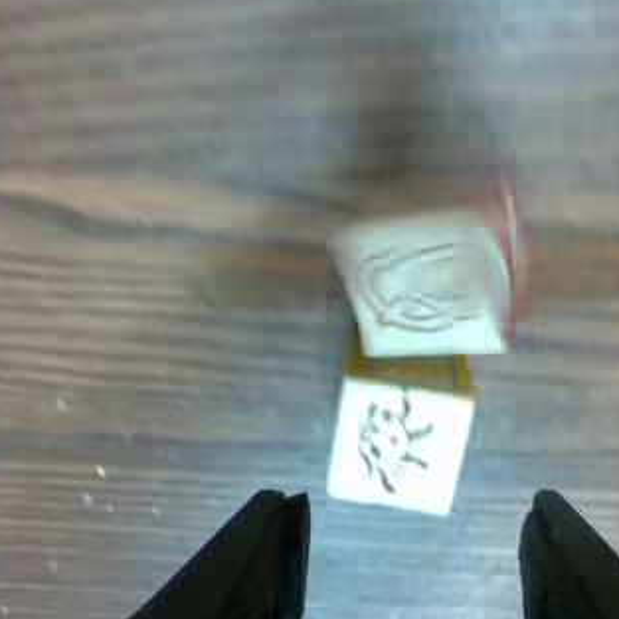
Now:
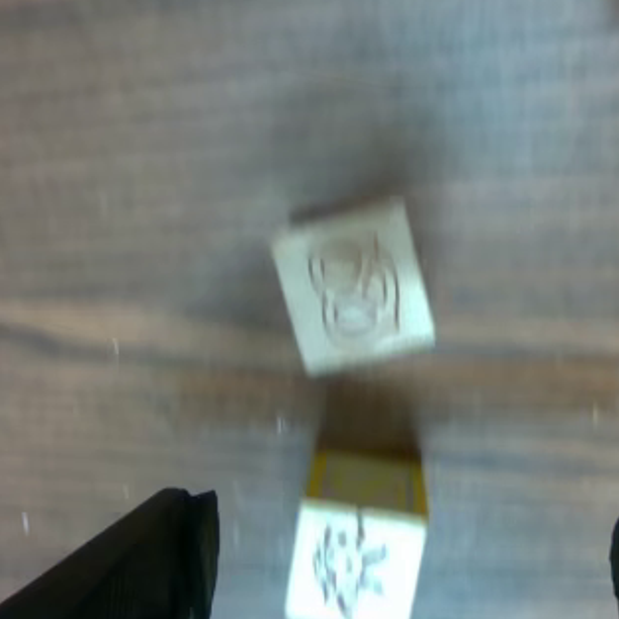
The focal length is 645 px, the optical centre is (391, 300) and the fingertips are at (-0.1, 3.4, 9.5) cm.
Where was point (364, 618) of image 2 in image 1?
[408, 490]
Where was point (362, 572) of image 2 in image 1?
[407, 446]
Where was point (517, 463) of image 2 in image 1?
[564, 345]
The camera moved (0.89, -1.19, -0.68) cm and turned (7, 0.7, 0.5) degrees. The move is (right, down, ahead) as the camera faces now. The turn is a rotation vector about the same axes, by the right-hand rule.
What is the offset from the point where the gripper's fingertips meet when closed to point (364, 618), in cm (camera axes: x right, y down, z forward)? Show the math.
Same point in image 1: (408, 490)
Lens distortion: small
With the camera's turn undone = (408, 490) rotated by (-7, -0.7, -0.5) degrees = (403, 579)
Parallax in x = 403 - 364 = 39 px
Pixels from centre = 403 - 391 = 12 px
Depth = (focal length × move right - pixels from centre × move ahead) / parallax = (645 × 0.89 - 12 × (-0.68)) / 39 = (574.05 - (-8.16)) / 39 = 582.21 / 39 = 14.9 cm
Right of the camera = (x - centre x) × depth / focal length = (364 - 391) × 14.9 / 645 = -0.6 cm
Down from the camera = (y - centre y) × depth / focal length = (618 - 300) × 14.9 / 645 = 7.3 cm
From the fingertips = (right, down, depth) - fingertips = (-0.6, 7.3, 14.9) - (-0.1, 3.4, 9.5) = (-0.5, 3.9, 5.4) cm
Would the fingertips close on that exact spot? no
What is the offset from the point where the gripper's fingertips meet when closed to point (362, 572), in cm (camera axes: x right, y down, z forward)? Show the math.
Same point in image 1: (407, 446)
Lens distortion: small
With the camera's turn undone = (407, 446) rotated by (-7, -0.7, -0.5) degrees = (401, 531)
Parallax in y = 531 - 572 = -41 px
Pixels from centre = 531 - 300 = 231 px
Depth = (focal length × move down - pixels from centre × move ahead) / parallax = (645 × (-1.19) - 231 × (-0.68)) / (-41) = (-767.55 - (-157.08)) / (-41) = -610.47 / (-41) = 14.9 cm
Right of the camera = (x - centre x) × depth / focal length = (362 - 391) × 14.9 / 645 = -0.7 cm
Down from the camera = (y - centre y) × depth / focal length = (572 - 300) × 14.9 / 645 = 6.3 cm
From the fingertips = (right, down, depth) - fingertips = (-0.7, 6.3, 14.9) - (-0.1, 3.4, 9.5) = (-0.6, 2.9, 5.4) cm
Would the fingertips close on that exact spot? no
